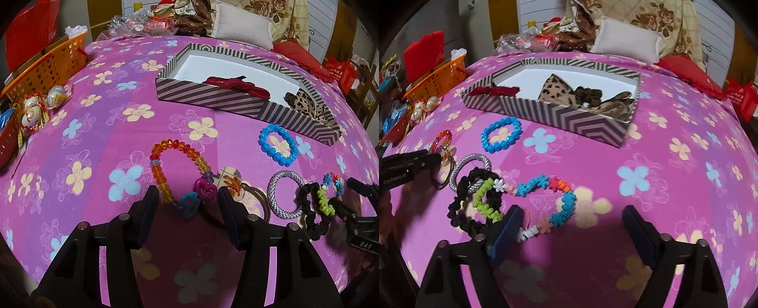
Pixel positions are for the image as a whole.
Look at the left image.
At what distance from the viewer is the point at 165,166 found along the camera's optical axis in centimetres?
14.4

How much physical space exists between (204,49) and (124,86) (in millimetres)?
225

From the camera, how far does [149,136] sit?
0.539 feet

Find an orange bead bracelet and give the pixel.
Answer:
(176,143)

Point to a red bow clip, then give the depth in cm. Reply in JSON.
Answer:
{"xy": [237, 85], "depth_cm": 14.9}

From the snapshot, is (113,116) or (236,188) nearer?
(236,188)

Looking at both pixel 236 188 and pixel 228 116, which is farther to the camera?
pixel 228 116

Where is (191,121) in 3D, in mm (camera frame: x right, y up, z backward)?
(5, 42, -180)

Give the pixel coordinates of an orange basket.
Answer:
[52,68]

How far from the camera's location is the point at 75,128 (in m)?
0.170

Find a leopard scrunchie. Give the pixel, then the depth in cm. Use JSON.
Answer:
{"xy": [306, 104], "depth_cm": 16.4}

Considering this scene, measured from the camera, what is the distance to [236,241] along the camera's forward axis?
6.7cm

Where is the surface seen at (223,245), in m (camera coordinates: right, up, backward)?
(0.030, -0.077, -0.103)

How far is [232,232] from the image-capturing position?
0.241 feet

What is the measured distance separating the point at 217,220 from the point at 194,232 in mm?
23

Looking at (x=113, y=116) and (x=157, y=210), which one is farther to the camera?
(x=113, y=116)

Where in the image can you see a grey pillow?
[244, 26]

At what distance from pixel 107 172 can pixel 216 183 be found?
4.35 inches

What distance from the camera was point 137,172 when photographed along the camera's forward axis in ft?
0.455

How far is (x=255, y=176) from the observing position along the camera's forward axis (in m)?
0.141

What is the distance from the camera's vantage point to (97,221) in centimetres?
10.7

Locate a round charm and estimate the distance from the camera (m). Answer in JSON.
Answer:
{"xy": [231, 180], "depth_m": 0.132}

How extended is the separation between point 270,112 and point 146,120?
6.53 inches
